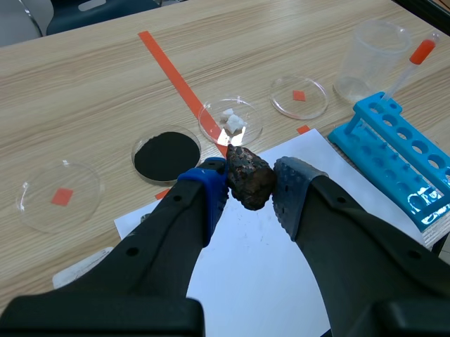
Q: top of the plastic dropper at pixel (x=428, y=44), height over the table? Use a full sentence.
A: The top of the plastic dropper at pixel (x=428, y=44) is 6.1 inches above the table.
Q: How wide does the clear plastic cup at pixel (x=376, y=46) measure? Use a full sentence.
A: The clear plastic cup at pixel (x=376, y=46) is roughly 2.4 inches across.
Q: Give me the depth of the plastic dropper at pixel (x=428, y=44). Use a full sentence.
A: The camera sees the plastic dropper at pixel (x=428, y=44) at a depth of 10.0 inches.
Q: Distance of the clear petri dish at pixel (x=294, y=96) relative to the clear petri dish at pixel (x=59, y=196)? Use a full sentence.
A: As the crow flies, the clear petri dish at pixel (x=59, y=196) to the clear petri dish at pixel (x=294, y=96) is 13.7 inches.
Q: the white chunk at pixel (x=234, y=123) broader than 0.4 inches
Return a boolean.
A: True
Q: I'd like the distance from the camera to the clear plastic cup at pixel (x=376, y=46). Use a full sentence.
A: The estimated depth of the clear plastic cup at pixel (x=376, y=46) from the camera is 15.7 inches.
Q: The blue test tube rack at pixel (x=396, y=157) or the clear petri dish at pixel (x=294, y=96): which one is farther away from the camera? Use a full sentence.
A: Depth comparison of the blue test tube rack at pixel (x=396, y=157) and the clear petri dish at pixel (x=294, y=96): the farther is the clear petri dish.
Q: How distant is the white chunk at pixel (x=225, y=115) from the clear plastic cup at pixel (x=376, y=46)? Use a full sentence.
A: From the clear plastic cup at pixel (x=376, y=46) to the white chunk at pixel (x=225, y=115) it is 9.6 inches.
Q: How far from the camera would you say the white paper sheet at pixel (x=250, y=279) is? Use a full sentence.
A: Looking through the camera, the white paper sheet at pixel (x=250, y=279) is about 11.1 inches away.
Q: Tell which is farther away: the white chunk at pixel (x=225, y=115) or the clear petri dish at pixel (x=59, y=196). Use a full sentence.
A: Of the white chunk at pixel (x=225, y=115) and the clear petri dish at pixel (x=59, y=196), the more distant from the viewpoint is the white chunk.
